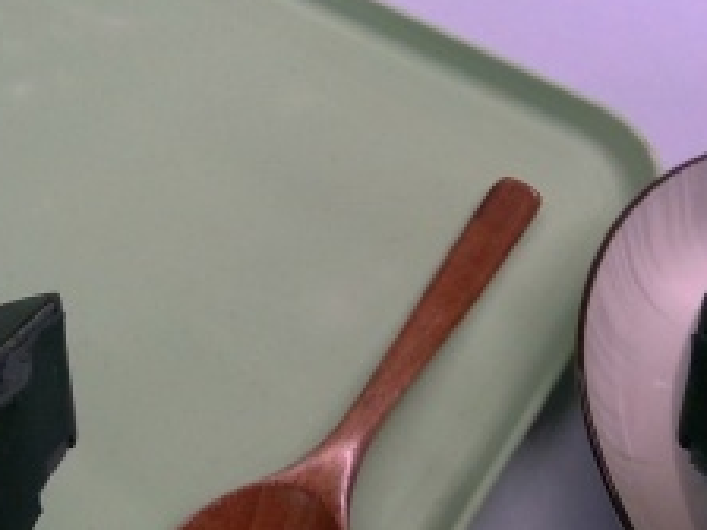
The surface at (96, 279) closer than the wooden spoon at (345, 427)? nope
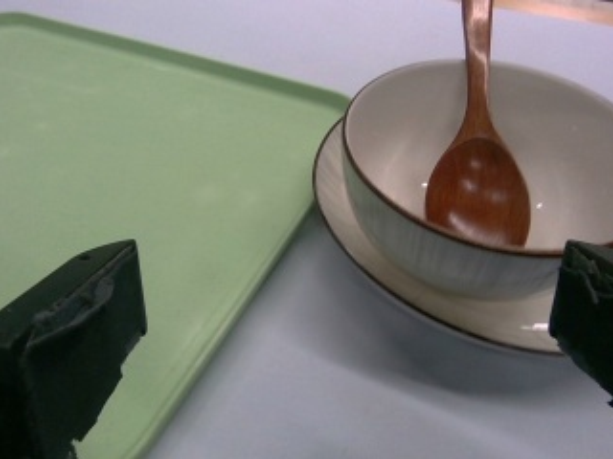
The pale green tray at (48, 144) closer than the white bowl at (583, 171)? nope
